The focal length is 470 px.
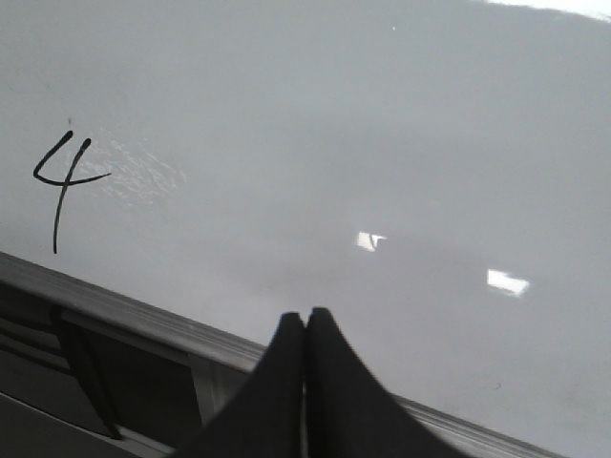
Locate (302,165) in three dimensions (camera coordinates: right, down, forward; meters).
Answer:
(-0.004, -0.032, 0.279)

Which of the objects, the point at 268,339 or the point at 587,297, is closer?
the point at 587,297

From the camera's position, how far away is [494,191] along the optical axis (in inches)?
9.97

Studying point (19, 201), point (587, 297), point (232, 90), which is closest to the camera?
point (587, 297)

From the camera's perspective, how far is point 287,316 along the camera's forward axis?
0.11m

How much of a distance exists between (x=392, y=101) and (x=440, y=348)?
0.14m

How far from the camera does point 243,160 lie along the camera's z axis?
0.29 metres

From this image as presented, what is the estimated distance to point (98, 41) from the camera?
309 mm

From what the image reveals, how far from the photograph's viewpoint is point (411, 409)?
0.27 m

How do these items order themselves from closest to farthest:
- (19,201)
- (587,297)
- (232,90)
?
(587,297), (232,90), (19,201)

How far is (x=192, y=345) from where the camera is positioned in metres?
0.30

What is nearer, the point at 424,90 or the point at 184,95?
the point at 424,90

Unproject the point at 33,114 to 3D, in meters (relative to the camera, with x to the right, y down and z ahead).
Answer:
(-0.190, -0.073, 0.325)

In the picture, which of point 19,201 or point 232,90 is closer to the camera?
point 232,90

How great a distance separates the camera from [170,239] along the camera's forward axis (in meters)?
0.30

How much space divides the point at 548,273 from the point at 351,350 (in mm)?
196

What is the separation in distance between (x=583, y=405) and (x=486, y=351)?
0.06 m

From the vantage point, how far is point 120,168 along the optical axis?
31.1 centimetres

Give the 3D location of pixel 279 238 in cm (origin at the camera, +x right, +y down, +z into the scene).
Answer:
(-1.8, 1.2, 28.6)

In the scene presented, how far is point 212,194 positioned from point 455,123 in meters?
0.15

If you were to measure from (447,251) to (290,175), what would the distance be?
0.10 m

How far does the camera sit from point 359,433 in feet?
0.22

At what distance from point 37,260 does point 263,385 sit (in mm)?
308
